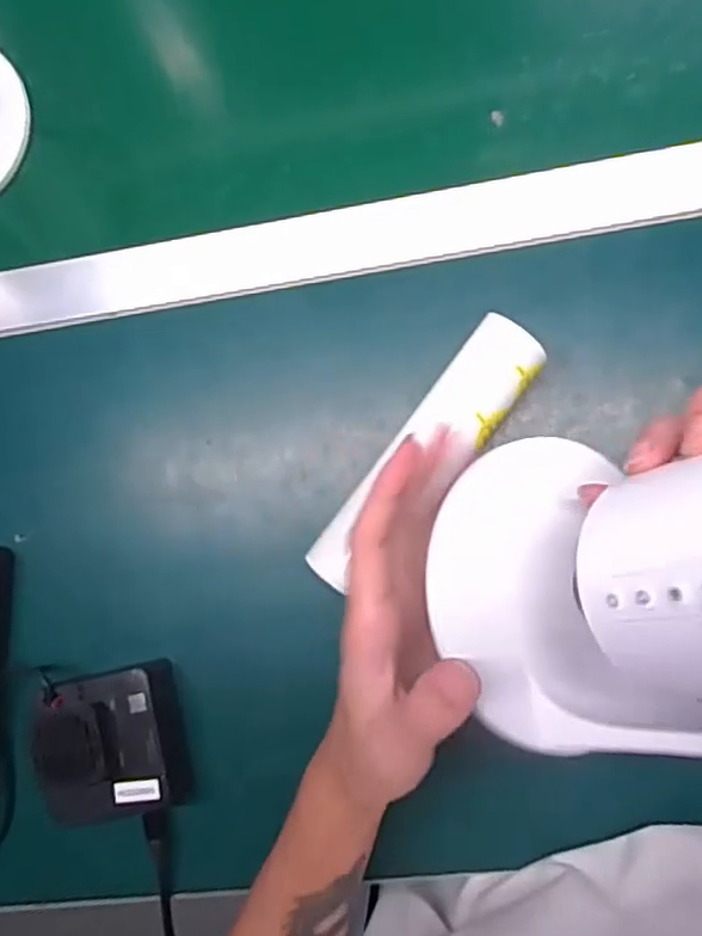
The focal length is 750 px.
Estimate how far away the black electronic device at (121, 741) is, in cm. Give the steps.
Endpoints: (32, 761), (184, 732)
Physical size ~ 8.8 cm
Size in the image = sqrt((184 - 32)**2 + (761 - 732)**2) = 155 px
Depth = focal length * physical size / size in the image = 750 * 8.8 / 155 = 42.6 cm
